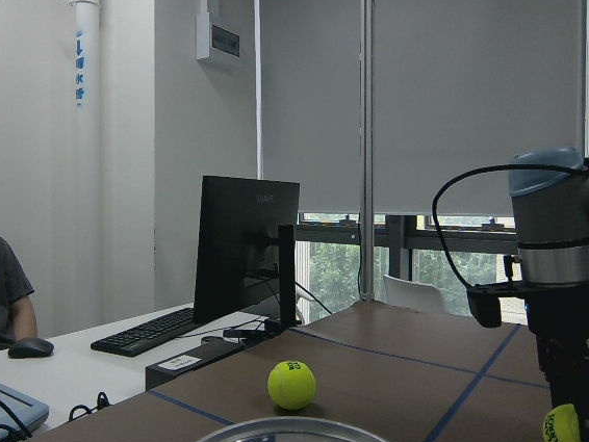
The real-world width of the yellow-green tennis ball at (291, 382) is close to 7cm.
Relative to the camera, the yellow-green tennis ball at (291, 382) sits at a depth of 67cm.
